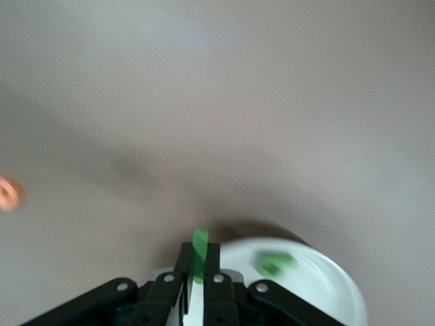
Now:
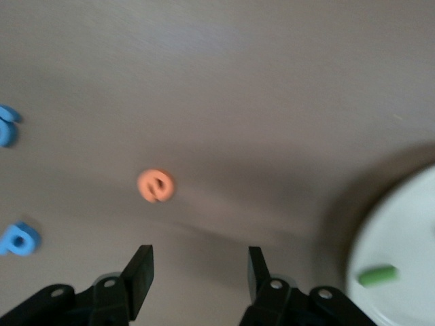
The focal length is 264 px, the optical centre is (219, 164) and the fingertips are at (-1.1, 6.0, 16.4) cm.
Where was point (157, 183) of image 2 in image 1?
[2, 191]
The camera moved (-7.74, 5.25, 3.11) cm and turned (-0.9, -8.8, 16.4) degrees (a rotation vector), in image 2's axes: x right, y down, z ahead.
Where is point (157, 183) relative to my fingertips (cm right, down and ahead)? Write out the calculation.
In image 1: (2, 191)
Lens distortion: small
Without the rotation = (2, 191) rotated by (0.9, 8.8, -16.4) degrees = (76, 233)
Parallax in x = 76 − 157 = -81 px
Pixels from centre = 76 − 219 = -143 px
Depth = (focal length × move right − pixels from centre × move ahead) ÷ parallax = (264 × (-7.74) − (-143) × 3.11) ÷ (-81) = (-2043.36 − (-444.73)) ÷ (-81) = -1598.63 ÷ (-81) = 19.7 cm
Right of the camera = (x − centre x) × depth ÷ focal length = (157 − 219) × 19.7 ÷ 264 = -4.6 cm
Down from the camera = (y − centre y) × depth ÷ focal length = (183 − 164) × 19.7 ÷ 264 = 1.4 cm
Offset = (right, down, depth) − fingertips = (-4.6, 1.4, 19.7) − (-1.1, 6.0, 16.4) = (-3.5, -4.6, 3.3) cm
Between the fingers? no
